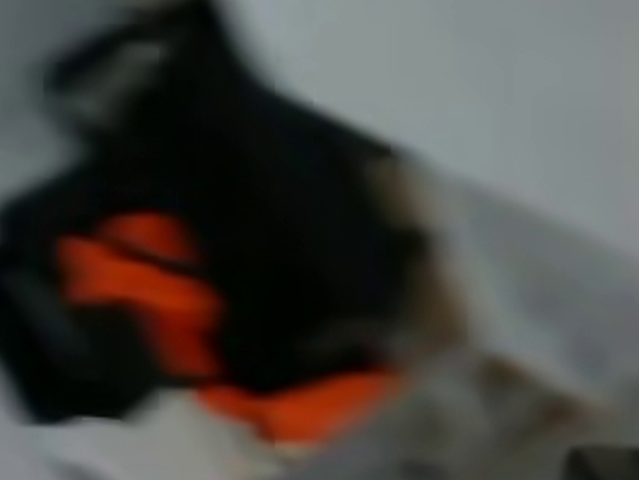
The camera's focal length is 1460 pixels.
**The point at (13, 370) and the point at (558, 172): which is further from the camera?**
That's the point at (13, 370).

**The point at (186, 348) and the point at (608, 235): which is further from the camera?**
That's the point at (186, 348).

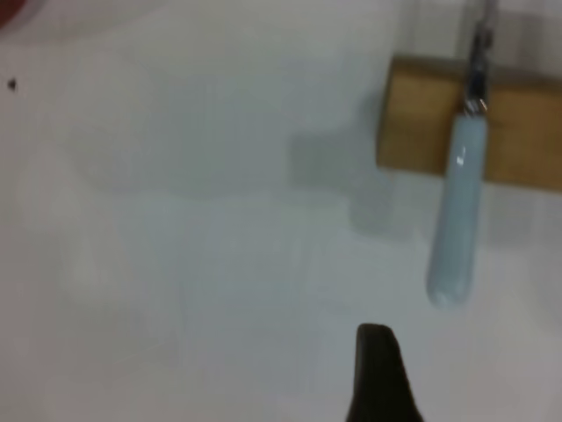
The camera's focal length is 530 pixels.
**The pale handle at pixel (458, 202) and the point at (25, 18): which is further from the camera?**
That's the point at (25, 18).

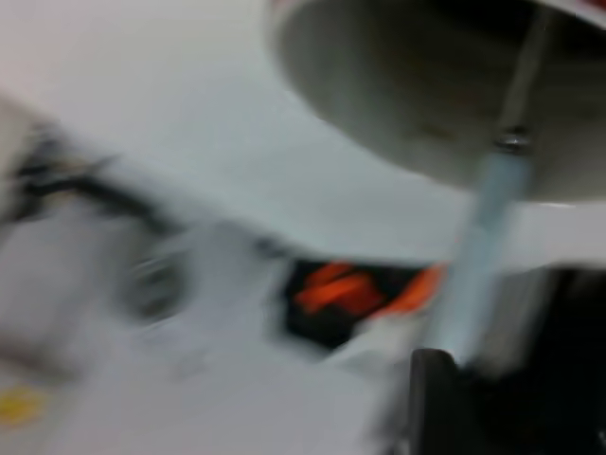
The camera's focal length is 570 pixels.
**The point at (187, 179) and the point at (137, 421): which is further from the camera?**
That's the point at (137, 421).

